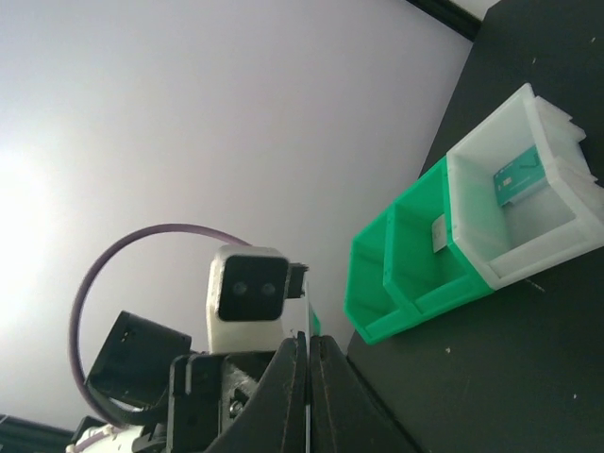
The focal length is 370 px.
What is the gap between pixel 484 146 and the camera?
17.60 inches

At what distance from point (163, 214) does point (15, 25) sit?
382 mm

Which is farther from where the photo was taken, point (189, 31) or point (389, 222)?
point (189, 31)

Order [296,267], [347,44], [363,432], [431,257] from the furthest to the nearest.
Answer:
[347,44] → [431,257] → [296,267] → [363,432]

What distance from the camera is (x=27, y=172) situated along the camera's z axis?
2.039 ft

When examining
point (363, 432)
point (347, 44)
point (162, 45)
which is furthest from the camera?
point (347, 44)

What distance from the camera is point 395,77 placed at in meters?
0.731

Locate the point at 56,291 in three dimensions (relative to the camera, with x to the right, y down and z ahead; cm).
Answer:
(-43.3, 11.3, 65.4)

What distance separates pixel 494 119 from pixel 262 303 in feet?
1.158

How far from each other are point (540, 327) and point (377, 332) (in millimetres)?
233

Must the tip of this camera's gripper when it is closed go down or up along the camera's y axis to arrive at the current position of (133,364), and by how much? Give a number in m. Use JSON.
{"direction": "down", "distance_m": 0.064}

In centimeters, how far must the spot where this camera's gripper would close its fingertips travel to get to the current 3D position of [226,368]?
12.1

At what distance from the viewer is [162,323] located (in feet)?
2.293

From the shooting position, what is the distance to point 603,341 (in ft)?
0.972

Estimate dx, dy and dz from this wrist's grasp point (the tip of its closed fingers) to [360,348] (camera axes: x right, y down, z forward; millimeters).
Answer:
(107, 181, 557)

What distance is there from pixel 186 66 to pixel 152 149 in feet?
0.519

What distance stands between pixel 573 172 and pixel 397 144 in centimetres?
44.4

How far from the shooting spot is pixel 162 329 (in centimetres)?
28.5

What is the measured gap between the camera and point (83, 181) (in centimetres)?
63.8

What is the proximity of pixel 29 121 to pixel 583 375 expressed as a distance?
81.1cm

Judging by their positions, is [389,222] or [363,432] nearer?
[363,432]

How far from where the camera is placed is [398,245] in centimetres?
51.7

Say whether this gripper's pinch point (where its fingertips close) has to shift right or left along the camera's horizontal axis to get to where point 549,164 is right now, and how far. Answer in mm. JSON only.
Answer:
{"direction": "right", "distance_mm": 213}

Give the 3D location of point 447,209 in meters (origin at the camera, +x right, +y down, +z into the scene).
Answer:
(0.173, -0.022, 0.425)

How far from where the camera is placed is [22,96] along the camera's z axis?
0.608 metres

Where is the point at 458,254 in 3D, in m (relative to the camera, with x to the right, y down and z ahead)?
(0.172, 0.029, 0.396)

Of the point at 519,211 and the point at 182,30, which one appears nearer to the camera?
the point at 519,211
